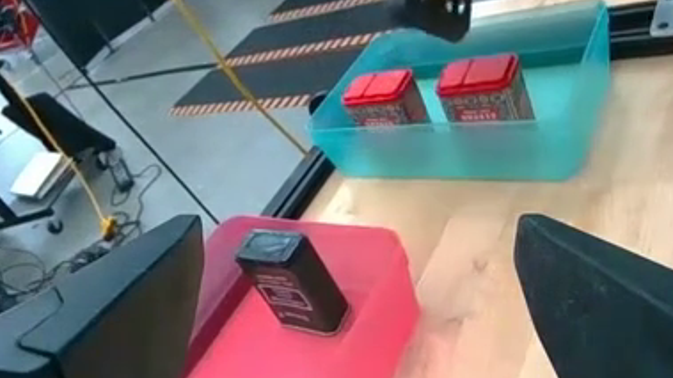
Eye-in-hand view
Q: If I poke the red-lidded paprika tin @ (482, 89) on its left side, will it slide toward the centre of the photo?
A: no
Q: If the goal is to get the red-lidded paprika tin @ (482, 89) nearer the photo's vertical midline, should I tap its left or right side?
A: right
